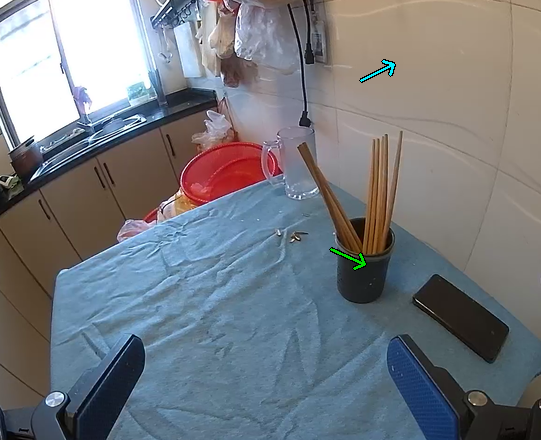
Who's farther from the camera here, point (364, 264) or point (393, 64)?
Point (393, 64)
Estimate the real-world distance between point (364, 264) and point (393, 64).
429mm
